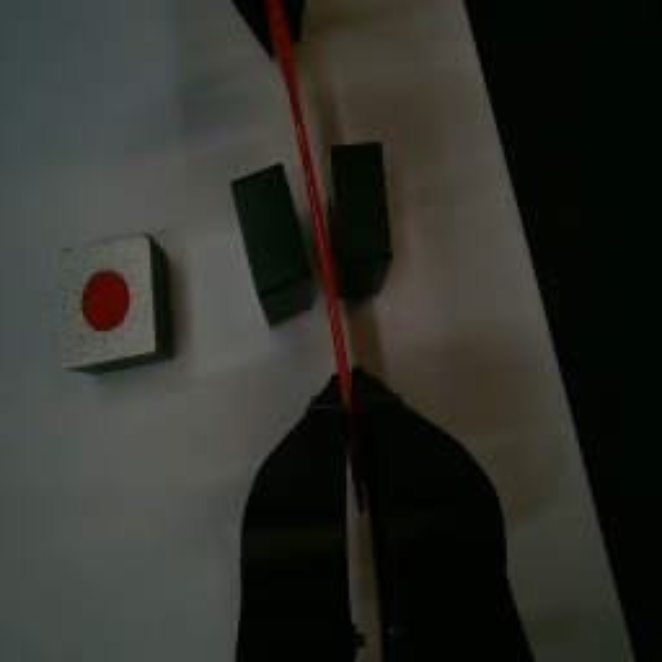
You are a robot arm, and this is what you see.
<question>At what distance from the camera does the spot at (156, 104) appear? Tell me briefly.</question>
<answer>The depth is 201 mm.</answer>
<question>Need depth of the spot at (456, 358) from the camera. Tell me briefly.</question>
<answer>It's about 185 mm away.</answer>
<question>So how far is the spot at (208, 477) from the white cutting board at (156, 104)? Tell me briefly.</question>
<answer>Estimated: 141 mm.</answer>
<question>Which object has the greater depth, the spot at (324, 65) or the spot at (575, 603)? Tell me briefly.</question>
<answer>Looks like the spot at (324, 65).</answer>
<question>need distance the spot at (456, 358) to the spot at (575, 603)
Tell me briefly.</question>
<answer>Roughly 93 mm.</answer>
<question>What's the camera depth reading for the spot at (34, 174)? Tell me briefly.</question>
<answer>It's about 194 mm away.</answer>
<question>Depth of the white cutting board at (156, 104) from the viewer? Tell me briefly.</question>
<answer>201 mm, roughly.</answer>
<question>Find the depth of the spot at (27, 221). Tell me briefly.</question>
<answer>I'd say 190 mm.</answer>
